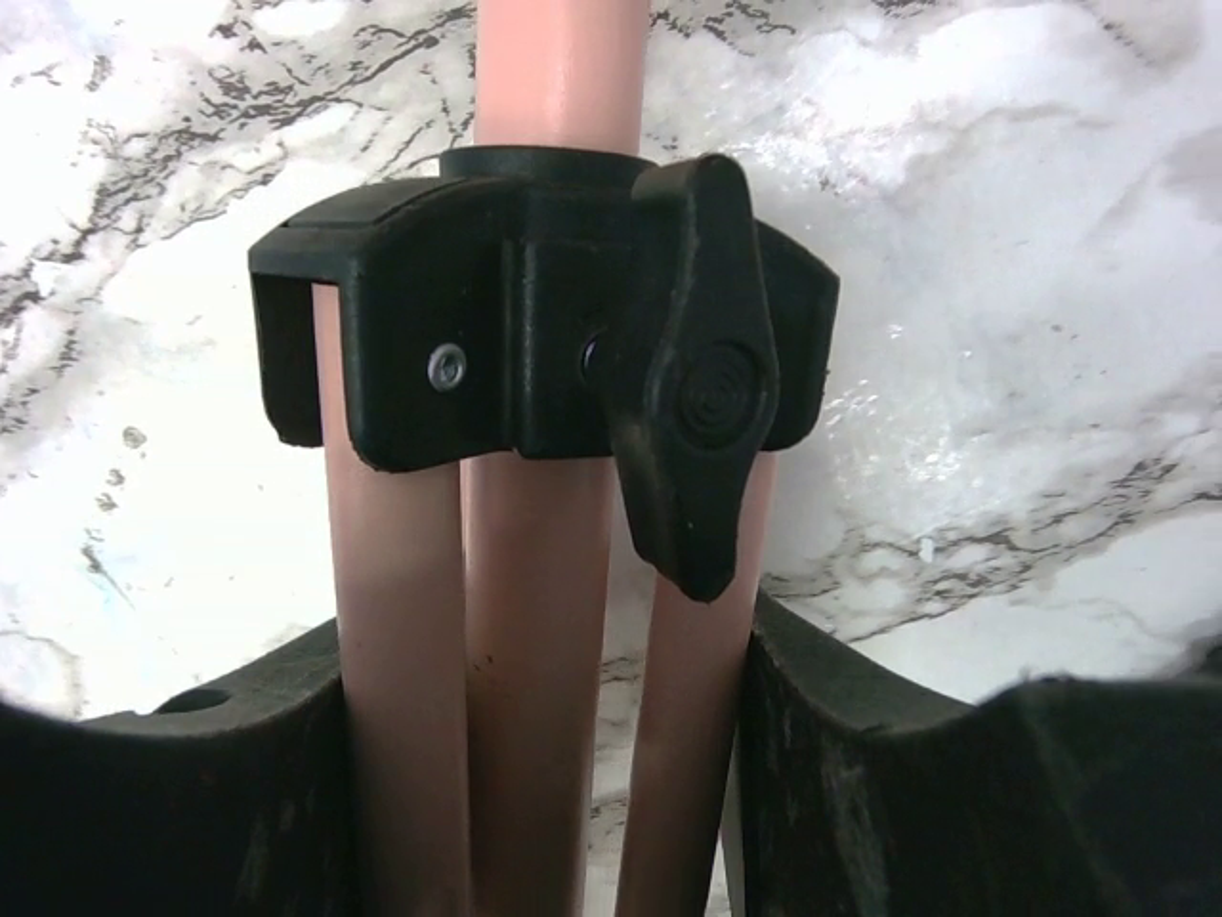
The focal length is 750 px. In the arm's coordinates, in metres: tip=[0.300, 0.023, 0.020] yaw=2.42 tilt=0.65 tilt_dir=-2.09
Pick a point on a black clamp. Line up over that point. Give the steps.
Black clamp: at (548, 304)
Spot straight below the gripper: (587, 562)
Offset right in the image: about 0.010 m (measured parallel to the ground, though from here the point appears left of the landing spot)
Offset up in the image: about 0.051 m
Image right, in the arm's axes = (cos(yaw), sin(yaw)) = (cos(2.42), sin(2.42)) = (-0.751, 0.661)
Image up, in the arm's axes = (-sin(yaw), cos(yaw)) = (-0.661, -0.751)
Move = offset right * image right + offset up * image up = 0.010 * (-0.751, 0.661) + 0.051 * (-0.661, -0.751) = (-0.041, -0.032) m
Goal = tip + move = (0.300, 0.023) + (-0.041, -0.032) = (0.259, -0.009) m
Length of the move = sqrt((-0.041)^2 + (-0.032)^2) = 0.052 m
Lined up before moving (within 0.02 m)? 0.052 >= 0.02, so no
